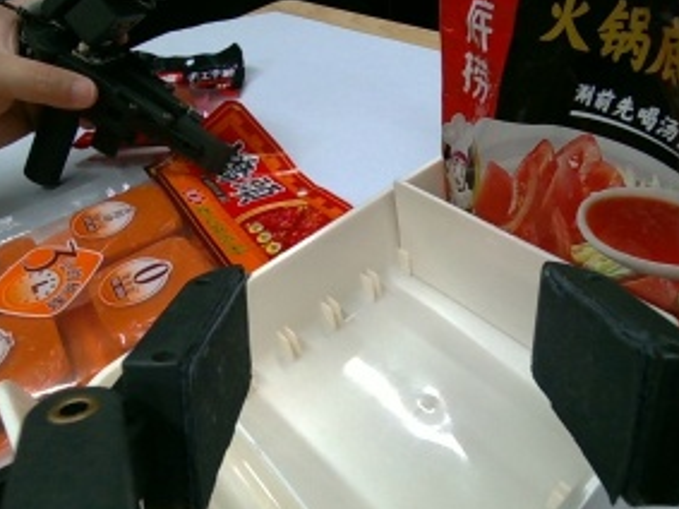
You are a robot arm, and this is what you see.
I need the actual distance from point <221, 140> to point <200, 387>, not the on-screen one. Give it in metres. Answer in JSON.
Answer:
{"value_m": 0.302}
Compute the depth of point <260, 126> in camera coordinates. Give it in metres. Answer in JSON.
Answer:
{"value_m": 0.383}
Please estimate how far point <260, 126> lies from point <625, 22>. Give it in metres. Answer in JSON.
Answer:
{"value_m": 0.273}
